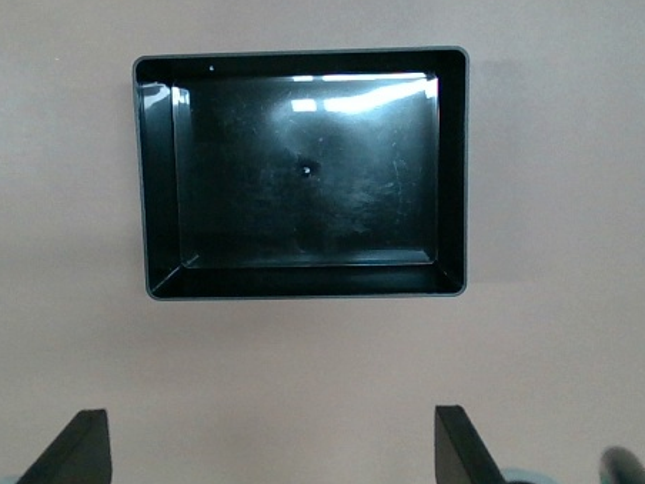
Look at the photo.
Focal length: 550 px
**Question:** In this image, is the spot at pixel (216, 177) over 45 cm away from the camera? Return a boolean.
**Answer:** true

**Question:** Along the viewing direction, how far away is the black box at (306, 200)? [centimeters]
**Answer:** That's 64.0 cm.

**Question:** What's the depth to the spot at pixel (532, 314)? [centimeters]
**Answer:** Maybe 65.7 cm.

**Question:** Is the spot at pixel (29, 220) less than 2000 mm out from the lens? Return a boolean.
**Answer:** true

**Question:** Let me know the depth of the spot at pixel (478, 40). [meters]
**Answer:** Maybe 0.604 m.

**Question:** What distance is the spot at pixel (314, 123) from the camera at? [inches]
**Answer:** The camera is 24.6 in from the spot at pixel (314, 123).

